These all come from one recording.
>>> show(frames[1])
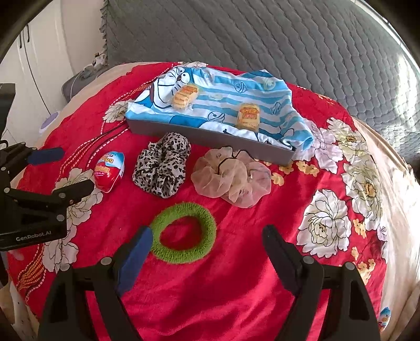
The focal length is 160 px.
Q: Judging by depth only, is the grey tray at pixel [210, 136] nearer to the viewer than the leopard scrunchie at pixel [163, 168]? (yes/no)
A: No.
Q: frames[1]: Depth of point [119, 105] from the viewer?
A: 32.2 cm.
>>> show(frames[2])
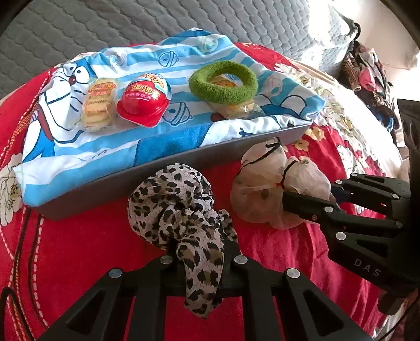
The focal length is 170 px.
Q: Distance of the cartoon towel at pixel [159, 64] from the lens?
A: 24.2 cm.
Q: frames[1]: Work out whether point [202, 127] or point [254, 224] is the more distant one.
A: Point [202, 127].
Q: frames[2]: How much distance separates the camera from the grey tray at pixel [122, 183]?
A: 11.1 cm.
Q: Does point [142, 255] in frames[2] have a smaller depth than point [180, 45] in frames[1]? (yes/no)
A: Yes.
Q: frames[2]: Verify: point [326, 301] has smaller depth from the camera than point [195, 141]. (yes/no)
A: Yes.
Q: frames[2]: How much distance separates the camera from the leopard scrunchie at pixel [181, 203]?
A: 9.7 cm.
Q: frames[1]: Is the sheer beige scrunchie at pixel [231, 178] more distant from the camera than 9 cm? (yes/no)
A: Yes.
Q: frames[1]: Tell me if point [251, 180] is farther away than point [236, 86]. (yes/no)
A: No.
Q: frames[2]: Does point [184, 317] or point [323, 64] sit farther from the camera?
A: Point [323, 64].
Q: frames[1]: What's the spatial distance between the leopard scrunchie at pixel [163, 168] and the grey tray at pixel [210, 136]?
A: 8.7 cm.
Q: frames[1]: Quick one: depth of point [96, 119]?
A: 29.5 cm.
